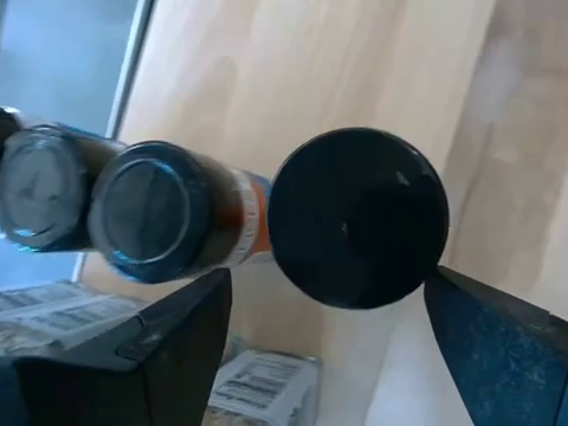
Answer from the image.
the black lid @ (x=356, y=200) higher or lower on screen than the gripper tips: higher
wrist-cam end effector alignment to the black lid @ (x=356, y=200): 0.6 centimeters to the right; 2.7 centimeters up
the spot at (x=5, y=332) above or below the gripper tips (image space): below
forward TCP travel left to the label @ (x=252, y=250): 3.5 centimeters
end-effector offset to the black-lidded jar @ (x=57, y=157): 8.8 centimeters to the left; 3.0 centimeters up; 2.9 centimeters forward
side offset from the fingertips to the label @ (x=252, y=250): 2.4 centimeters to the left
